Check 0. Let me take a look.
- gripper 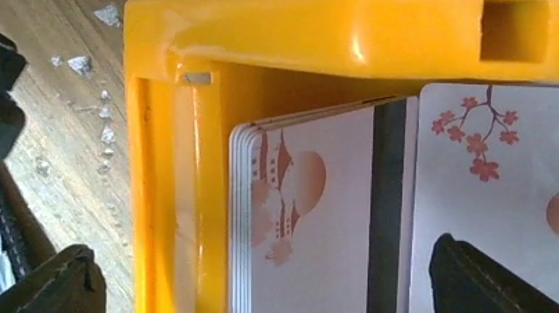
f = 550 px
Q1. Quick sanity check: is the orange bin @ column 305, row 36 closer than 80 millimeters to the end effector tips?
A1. Yes

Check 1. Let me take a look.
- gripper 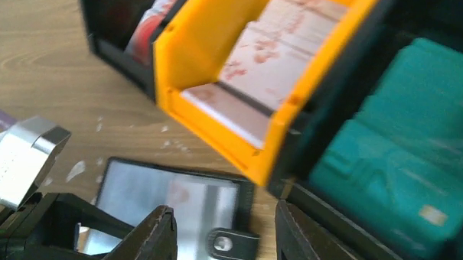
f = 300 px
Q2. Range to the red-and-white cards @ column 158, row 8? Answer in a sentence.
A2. The depth is 333 millimeters.

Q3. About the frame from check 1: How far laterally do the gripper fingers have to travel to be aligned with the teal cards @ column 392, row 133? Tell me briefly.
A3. Close to 118 millimeters right.

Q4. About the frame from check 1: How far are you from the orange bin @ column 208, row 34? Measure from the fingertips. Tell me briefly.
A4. approx 189 millimeters

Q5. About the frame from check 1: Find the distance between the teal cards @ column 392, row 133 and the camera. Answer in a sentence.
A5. The camera is 210 millimeters from the teal cards @ column 392, row 133.

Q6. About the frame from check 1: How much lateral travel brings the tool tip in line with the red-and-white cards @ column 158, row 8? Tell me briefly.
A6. Estimate: 74 millimeters left.

